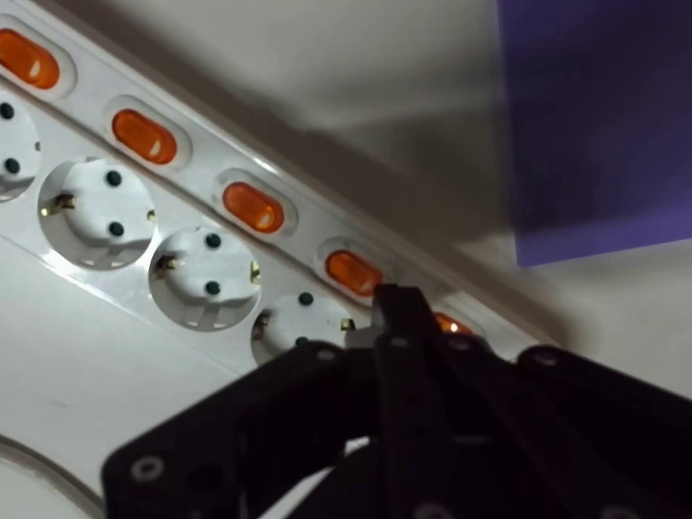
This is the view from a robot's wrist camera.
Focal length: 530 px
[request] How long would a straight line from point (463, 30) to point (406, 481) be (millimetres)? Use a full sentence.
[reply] Between point (463, 30) and point (406, 481), the distance is 174 millimetres.
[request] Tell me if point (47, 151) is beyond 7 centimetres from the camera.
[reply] Yep.
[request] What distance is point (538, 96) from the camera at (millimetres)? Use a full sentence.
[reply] The camera sees point (538, 96) at a depth of 210 millimetres.
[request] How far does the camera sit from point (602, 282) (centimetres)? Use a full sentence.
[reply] Point (602, 282) sits 23.8 centimetres from the camera.
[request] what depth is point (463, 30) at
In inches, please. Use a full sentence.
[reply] In this image, the depth of point (463, 30) is roughly 7.9 inches.
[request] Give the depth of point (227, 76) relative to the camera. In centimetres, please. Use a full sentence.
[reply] The range from the camera to point (227, 76) is 19.8 centimetres.
